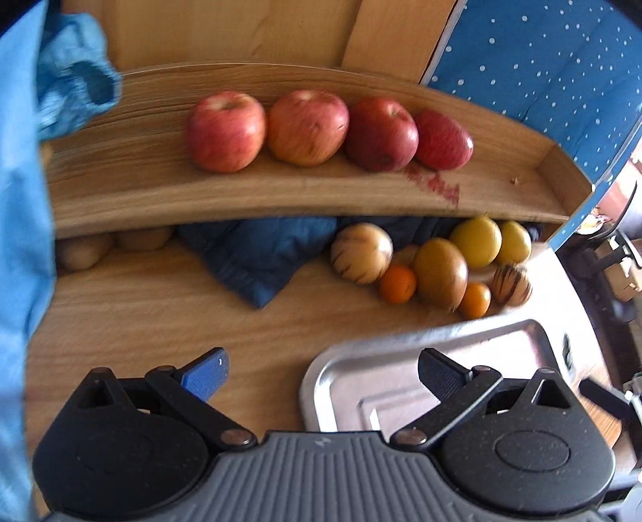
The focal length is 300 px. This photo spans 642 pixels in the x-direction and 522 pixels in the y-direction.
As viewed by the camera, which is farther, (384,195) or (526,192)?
(526,192)

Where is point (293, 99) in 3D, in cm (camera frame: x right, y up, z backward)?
(-2.4, 13.5, -19.6)

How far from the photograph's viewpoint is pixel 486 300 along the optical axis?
26.5 cm

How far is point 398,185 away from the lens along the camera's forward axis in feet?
0.84

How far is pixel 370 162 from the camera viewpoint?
24.1 cm

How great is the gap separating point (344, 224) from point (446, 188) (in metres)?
0.12

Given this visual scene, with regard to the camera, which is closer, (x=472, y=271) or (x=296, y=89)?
(x=296, y=89)

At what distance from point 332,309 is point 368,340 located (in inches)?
1.67

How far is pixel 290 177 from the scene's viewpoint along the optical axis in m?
0.23

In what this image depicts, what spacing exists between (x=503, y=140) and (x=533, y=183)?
9.0 cm

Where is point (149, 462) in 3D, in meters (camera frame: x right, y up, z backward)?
(-0.037, -0.039, -0.045)

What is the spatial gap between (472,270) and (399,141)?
0.18 meters

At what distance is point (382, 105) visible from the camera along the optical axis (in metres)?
0.22

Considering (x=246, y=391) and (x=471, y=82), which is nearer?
(x=246, y=391)

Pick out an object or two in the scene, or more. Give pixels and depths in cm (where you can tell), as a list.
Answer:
- dark blue cloth (261, 257): 23.0 cm
- blue sleeve (24, 200)

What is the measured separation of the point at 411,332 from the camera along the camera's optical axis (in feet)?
0.81

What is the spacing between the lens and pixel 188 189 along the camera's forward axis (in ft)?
0.65

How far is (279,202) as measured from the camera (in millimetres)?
213
